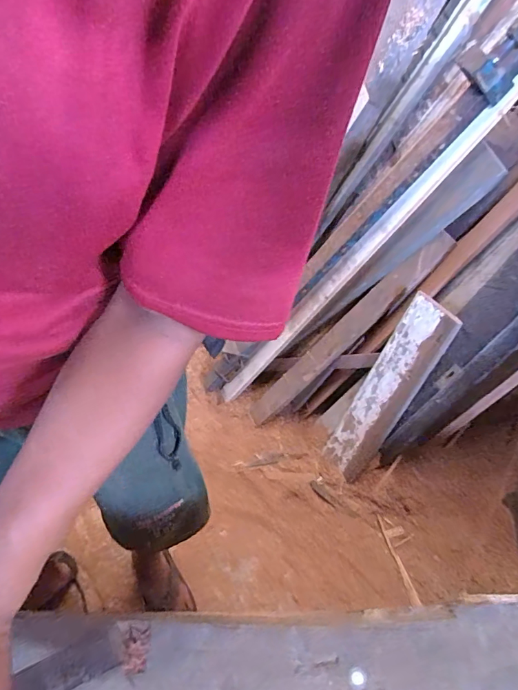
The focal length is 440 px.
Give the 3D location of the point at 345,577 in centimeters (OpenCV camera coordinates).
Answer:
(23.8, 64.0, 122.0)

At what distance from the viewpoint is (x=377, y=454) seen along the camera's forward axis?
129.3 cm

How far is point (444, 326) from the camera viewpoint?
42.00 inches

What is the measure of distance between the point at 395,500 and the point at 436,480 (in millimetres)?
141

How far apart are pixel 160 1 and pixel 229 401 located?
1.422 m

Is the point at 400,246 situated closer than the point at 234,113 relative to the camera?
No

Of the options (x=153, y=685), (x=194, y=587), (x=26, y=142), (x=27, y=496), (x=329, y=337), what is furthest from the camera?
(x=329, y=337)

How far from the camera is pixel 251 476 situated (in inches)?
54.12

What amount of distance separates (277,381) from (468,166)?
0.800 meters

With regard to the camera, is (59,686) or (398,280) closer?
(59,686)

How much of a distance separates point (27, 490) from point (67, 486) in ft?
0.082

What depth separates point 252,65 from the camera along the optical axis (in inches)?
6.35

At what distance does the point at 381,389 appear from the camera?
120.7 cm

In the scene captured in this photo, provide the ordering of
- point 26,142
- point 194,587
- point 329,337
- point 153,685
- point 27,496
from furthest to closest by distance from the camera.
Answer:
point 329,337, point 194,587, point 153,685, point 27,496, point 26,142

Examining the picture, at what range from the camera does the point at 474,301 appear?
103.1cm

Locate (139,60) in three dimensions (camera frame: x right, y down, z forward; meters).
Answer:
(-0.039, -0.094, 0.146)

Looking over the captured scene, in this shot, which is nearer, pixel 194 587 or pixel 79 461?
pixel 79 461

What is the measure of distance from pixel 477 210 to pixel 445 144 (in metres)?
0.201

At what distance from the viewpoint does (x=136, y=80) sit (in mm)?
151

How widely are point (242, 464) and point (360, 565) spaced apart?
44.2 centimetres

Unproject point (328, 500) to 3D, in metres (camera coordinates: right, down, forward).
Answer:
(0.205, 0.458, 1.300)

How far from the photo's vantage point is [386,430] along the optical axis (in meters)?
1.231

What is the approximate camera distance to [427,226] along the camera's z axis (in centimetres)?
117.6
